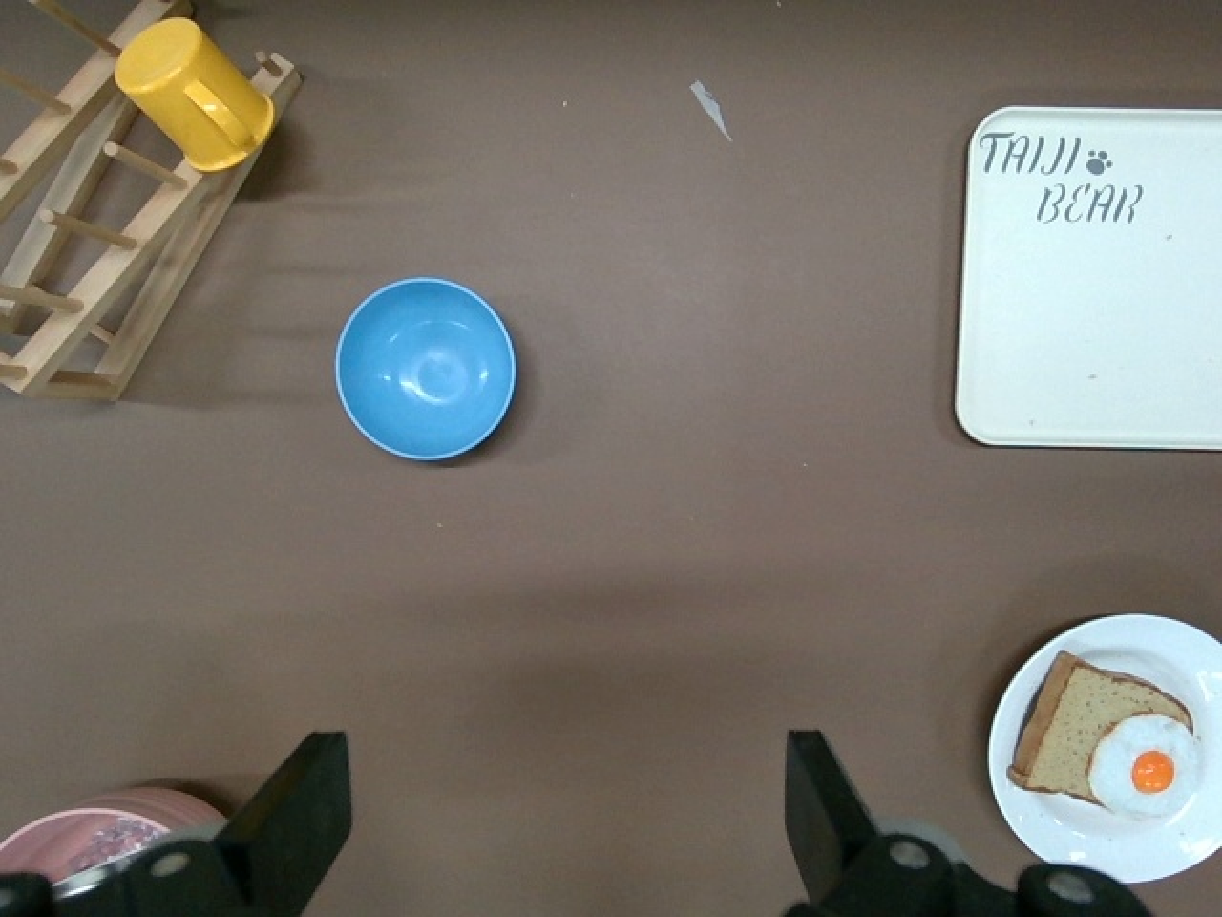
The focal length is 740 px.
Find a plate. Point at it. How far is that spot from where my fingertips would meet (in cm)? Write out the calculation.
Where the fingertips would meet: pixel (570, 747), depth ~ 16.4 cm
Plate: pixel (1093, 214), depth ~ 58.4 cm
Forward = object depth - fingertip depth = 58.4 - 16.4 = 42.0 cm
Right of the fingertips ~ 39.0 cm
Down from the fingertips ~ -26.3 cm
Total distance = sqrt(forward**2 + right**2 + down**2) = sqrt(42.0**2 + 39.0**2 + (-26.3)**2) = 63.1 cm
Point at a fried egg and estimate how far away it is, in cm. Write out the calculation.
Position in the image: (1148, 763)
Edges: (1143, 715), (1143, 816)
Apparent size = 816 - 715 = 101 px
True size ~ 8.1 cm
Distance from the camera = focal length * true size / apparent size = 740 * 8.1 / 101 = 59.3 cm
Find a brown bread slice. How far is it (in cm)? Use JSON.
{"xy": [1083, 698], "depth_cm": 57.6}
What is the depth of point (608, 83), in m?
0.582
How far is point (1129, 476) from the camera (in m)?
0.599
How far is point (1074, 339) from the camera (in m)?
0.591
